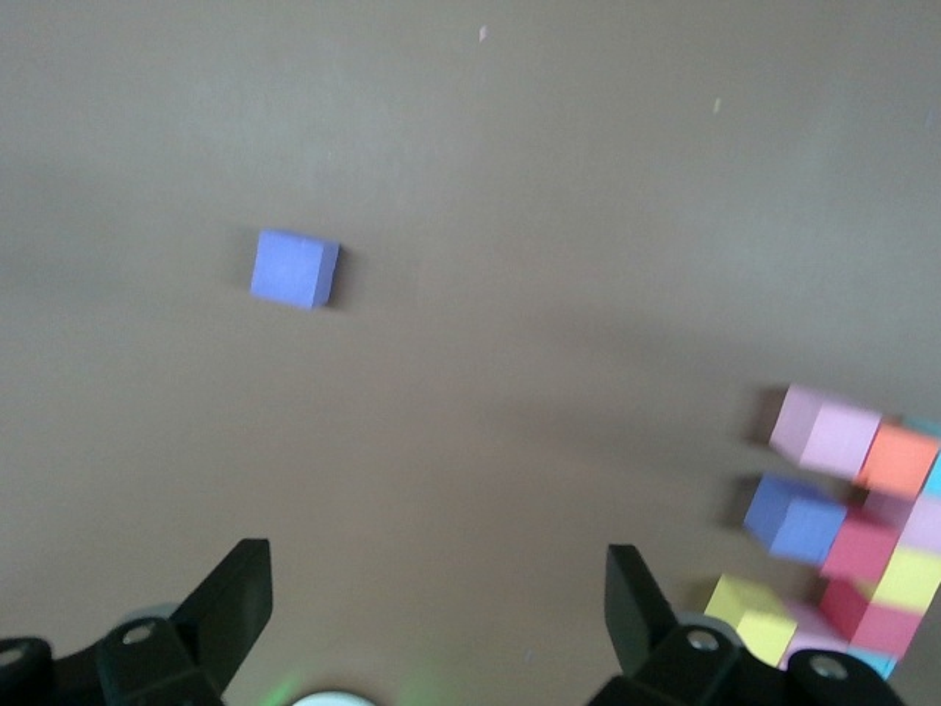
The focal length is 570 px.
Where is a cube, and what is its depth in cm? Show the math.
Position in the image: (296, 264)
Edge pixels: (257, 262), (331, 277)
Apparent size = sqrt((331 - 257)**2 + (277 - 262)**2) = 76 px
Actual size ~ 6.8 cm
Distance from the camera = focal length * actual size / apparent size = 570 * 6.8 / 76 = 51.0 cm
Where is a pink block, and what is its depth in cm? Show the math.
Position in the image: (879, 628)
Edge pixels: (854, 646), (874, 603)
Apparent size = sqrt((874 - 854)**2 + (646 - 603)**2) = 47 px
Actual size ~ 5.1 cm
Distance from the camera = focal length * actual size / apparent size = 570 * 5.1 / 47 = 61.9 cm
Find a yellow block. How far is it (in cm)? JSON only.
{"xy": [750, 606], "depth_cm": 59.6}
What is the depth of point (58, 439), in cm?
61.7
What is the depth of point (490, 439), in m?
0.608
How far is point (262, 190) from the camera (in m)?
0.553
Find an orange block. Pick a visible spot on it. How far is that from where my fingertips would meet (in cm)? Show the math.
Where the fingertips would meet: pixel (439, 574), depth ~ 16.4 cm
Orange block: pixel (900, 456), depth ~ 54.0 cm
Forward = object depth - fingertip depth = 54.0 - 16.4 = 37.6 cm
Right of the fingertips ~ 41.7 cm
Down from the fingertips ~ 3.1 cm
Total distance = sqrt(forward**2 + right**2 + down**2) = sqrt(37.6**2 + 41.7**2 + 3.1**2) = 56.2 cm
